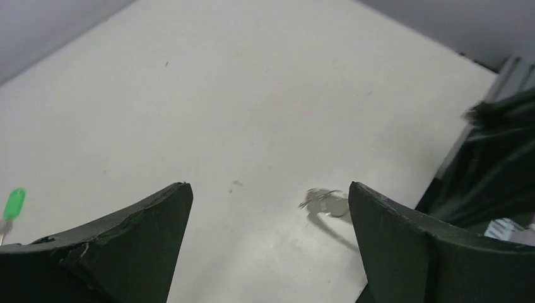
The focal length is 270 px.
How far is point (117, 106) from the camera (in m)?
0.514
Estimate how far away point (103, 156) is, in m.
0.472
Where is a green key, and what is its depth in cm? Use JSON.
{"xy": [16, 201], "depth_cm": 44.6}
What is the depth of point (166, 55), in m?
0.560
